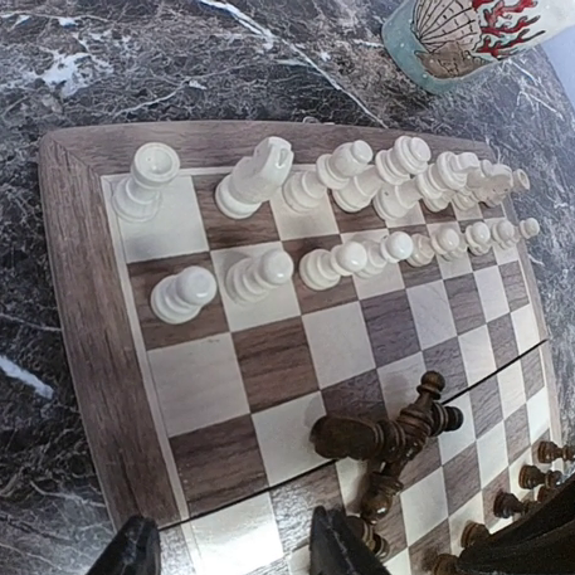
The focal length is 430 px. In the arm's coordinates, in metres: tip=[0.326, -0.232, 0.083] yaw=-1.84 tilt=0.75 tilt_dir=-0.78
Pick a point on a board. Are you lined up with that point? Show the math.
Board: pixel (199, 409)
Where the gripper would land, going straight down: (178, 495)
Gap right in the picture ≈ 0.008 m
Gap up in the picture ≈ 0.029 m
Picture right, in the arm's axes = (cos(yaw), sin(yaw)) = (cos(-1.84), sin(-1.84)) = (-0.266, -0.964)
Picture up, in the arm's axes = (-sin(yaw), cos(yaw)) = (0.964, -0.266)
Move = gap right × picture right + gap up × picture up = 0.008 × (-0.266, -0.964) + 0.029 × (0.964, -0.266) = (0.026, -0.015) m
Goal = tip + move = (0.326, -0.232) + (0.026, -0.015) = (0.352, -0.247) m
Length of the move = √(0.026² + (-0.015)²) = 0.030 m
Lined up (within 0.02 m)? 0.030 ≥ 0.02, so no
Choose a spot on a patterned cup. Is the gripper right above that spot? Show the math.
Patterned cup: pixel (439, 40)
Where the gripper would land, going straight down: (178, 495)
Gap right in the picture ≈ 0.167 m
Gap up in the picture ≈ 0.253 m
Picture right, in the arm's axes = (cos(yaw), sin(yaw)) = (cos(-1.84), sin(-1.84)) = (-0.266, -0.964)
Picture up, in the arm's axes = (-sin(yaw), cos(yaw)) = (0.964, -0.266)
Move = gap right × picture right + gap up × picture up = 0.167 × (-0.266, -0.964) + 0.253 × (0.964, -0.266) = (0.199, -0.228) m
Goal = tip + move = (0.326, -0.232) + (0.199, -0.228) = (0.525, -0.460) m
Length of the move = √(0.199² + (-0.228)²) = 0.303 m
Lined up (within 0.02 m)? 0.303 ≥ 0.02, so no
